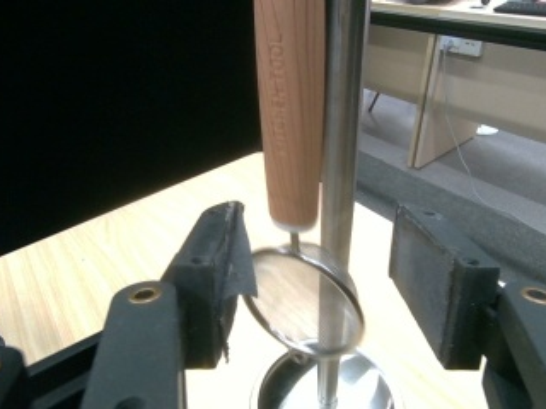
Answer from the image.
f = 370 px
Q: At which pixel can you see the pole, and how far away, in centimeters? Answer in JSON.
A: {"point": [342, 171], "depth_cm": 19.1}
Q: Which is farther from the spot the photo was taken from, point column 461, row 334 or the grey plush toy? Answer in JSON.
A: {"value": null}
